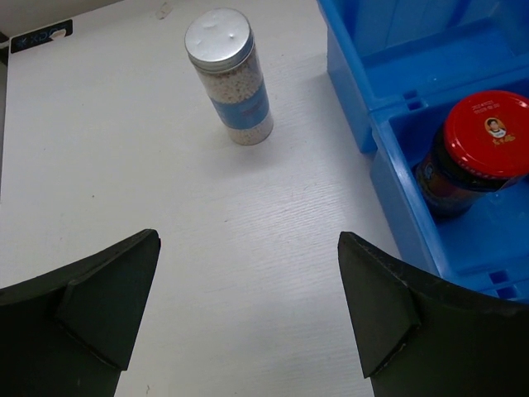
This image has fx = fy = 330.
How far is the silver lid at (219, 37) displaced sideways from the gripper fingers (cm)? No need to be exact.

left by 3 cm

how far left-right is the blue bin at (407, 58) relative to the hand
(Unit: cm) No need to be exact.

right by 19 cm

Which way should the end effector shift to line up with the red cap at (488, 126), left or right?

right

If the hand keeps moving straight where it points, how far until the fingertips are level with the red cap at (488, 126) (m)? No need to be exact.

approximately 0.10 m

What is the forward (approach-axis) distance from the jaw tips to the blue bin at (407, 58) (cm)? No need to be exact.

approximately 31 cm

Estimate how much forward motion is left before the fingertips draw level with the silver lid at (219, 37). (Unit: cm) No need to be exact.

approximately 19 cm

